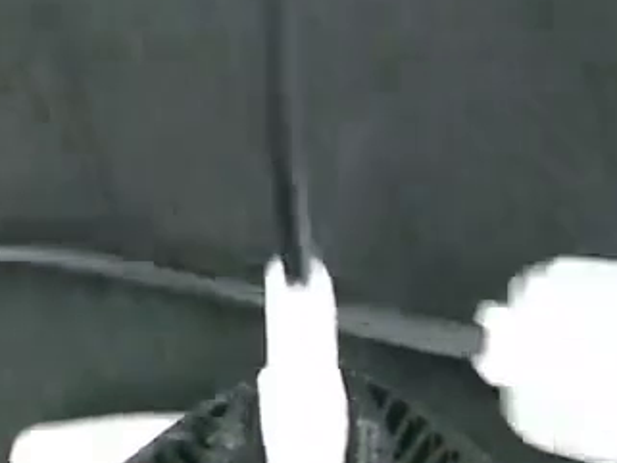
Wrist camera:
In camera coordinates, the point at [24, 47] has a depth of 0.137 m.
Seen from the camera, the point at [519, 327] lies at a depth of 0.151 m.
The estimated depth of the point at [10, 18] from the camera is 0.137 m.
